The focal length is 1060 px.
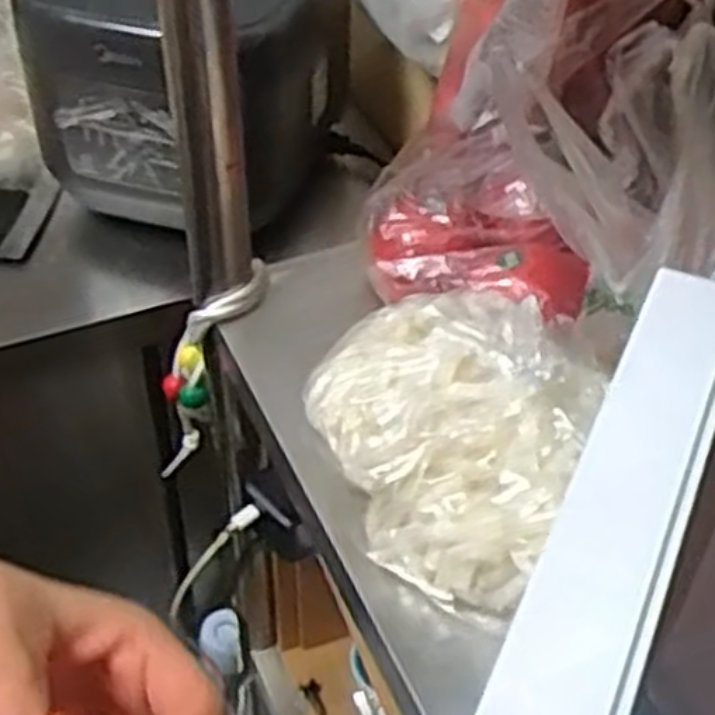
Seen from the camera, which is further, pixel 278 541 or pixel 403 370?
pixel 278 541

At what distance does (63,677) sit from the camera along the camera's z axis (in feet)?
1.150

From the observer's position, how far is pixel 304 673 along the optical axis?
37.14 inches

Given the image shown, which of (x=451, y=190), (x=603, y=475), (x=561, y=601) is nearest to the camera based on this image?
(x=561, y=601)

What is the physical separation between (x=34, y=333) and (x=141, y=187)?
158mm

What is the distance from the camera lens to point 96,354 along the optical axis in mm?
989

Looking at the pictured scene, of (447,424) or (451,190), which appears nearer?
(447,424)

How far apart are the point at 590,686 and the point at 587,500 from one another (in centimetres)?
5.0

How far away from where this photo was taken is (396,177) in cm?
66.1

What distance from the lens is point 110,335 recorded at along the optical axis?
97.4 cm

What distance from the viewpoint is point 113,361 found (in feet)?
3.287

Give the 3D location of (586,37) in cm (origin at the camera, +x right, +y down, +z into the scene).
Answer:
(13.8, -19.3, 62.7)

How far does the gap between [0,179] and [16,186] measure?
1.7 centimetres

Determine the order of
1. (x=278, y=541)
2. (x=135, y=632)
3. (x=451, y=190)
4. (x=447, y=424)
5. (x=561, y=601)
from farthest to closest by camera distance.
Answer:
(x=278, y=541), (x=451, y=190), (x=447, y=424), (x=135, y=632), (x=561, y=601)

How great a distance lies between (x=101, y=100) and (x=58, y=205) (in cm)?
19.5

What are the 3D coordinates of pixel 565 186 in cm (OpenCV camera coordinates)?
(9.4, -7.8, 47.4)

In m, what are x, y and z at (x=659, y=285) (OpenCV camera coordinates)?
(0.093, -0.022, 0.322)

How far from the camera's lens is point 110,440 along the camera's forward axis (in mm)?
1074

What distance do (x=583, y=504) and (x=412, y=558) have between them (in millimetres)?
261

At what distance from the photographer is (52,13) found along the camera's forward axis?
2.879 ft

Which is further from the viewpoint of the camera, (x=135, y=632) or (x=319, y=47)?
(x=319, y=47)

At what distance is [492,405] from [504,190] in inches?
7.53

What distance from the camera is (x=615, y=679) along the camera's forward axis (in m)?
0.230
